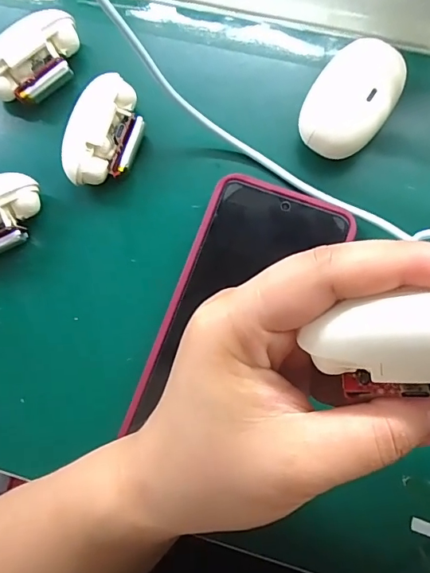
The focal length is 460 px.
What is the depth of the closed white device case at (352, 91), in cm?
25.6
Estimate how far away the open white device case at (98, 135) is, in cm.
26.6
